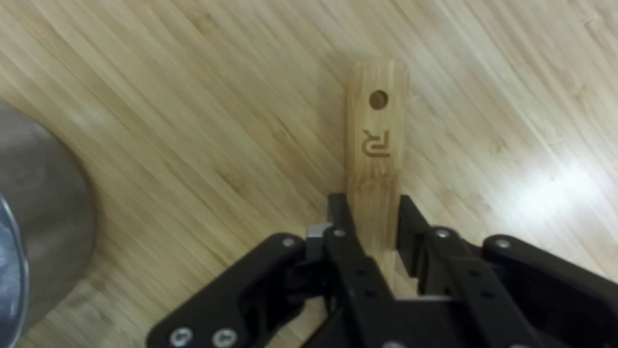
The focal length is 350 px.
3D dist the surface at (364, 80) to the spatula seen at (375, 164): 3.4 cm
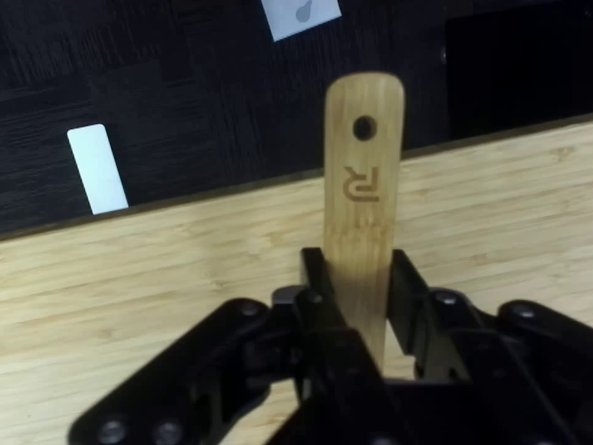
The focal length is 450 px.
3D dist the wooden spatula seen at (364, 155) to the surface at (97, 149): 95.0 cm
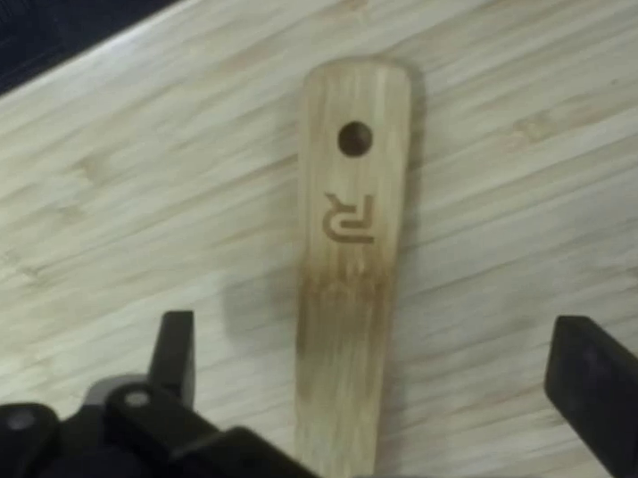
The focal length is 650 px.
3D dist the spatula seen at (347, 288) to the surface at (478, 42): 6.4 cm
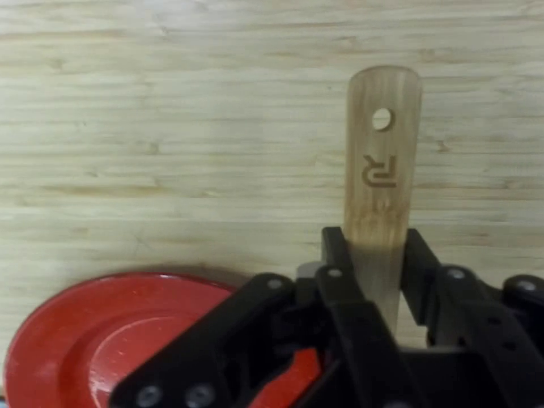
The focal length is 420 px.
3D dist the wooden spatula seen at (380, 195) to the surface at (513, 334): 6.9 cm
